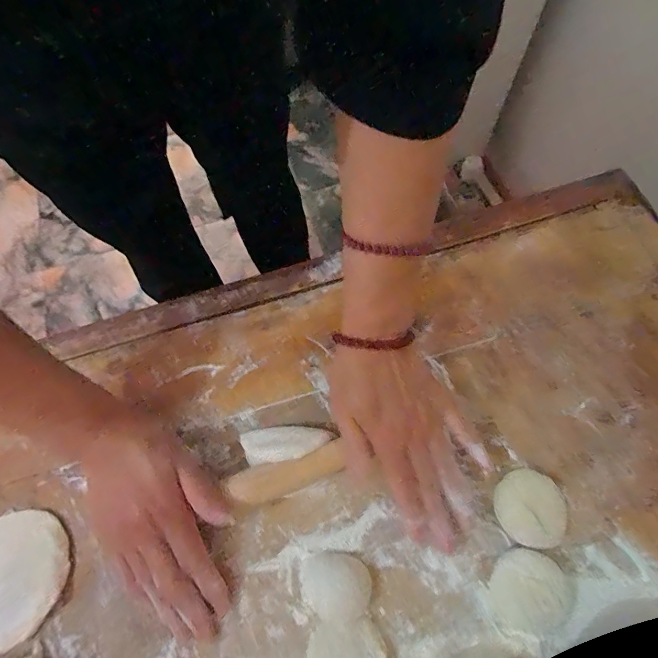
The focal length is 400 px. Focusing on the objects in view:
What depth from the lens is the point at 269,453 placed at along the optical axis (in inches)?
13.02

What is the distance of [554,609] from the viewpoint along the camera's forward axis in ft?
0.96

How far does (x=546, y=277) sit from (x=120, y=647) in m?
0.50

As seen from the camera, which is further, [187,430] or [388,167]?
[187,430]

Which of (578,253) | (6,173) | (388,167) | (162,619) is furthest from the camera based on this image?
(6,173)

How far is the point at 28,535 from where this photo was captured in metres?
0.35

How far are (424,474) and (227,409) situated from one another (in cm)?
18.6

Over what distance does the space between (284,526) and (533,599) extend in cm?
19.6

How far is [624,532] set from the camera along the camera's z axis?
1.071ft

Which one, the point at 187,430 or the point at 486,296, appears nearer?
the point at 187,430

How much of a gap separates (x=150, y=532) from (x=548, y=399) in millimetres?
353

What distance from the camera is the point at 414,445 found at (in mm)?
313

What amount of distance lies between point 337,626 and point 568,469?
227 mm

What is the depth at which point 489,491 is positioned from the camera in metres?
0.34

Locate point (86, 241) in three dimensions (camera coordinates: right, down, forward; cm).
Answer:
(-71.6, -25.7, 119.4)

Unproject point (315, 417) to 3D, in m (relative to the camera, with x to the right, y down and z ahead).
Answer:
(-0.012, 0.083, 0.379)

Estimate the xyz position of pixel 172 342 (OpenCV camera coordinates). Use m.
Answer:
(-0.160, 0.014, 0.413)

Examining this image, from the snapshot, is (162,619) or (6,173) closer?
(162,619)

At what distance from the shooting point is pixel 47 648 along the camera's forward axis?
315 millimetres

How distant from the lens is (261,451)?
0.33 meters

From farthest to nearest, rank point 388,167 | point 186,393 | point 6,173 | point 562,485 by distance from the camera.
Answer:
1. point 6,173
2. point 186,393
3. point 562,485
4. point 388,167

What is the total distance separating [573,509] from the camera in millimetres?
333

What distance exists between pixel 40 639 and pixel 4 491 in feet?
0.41
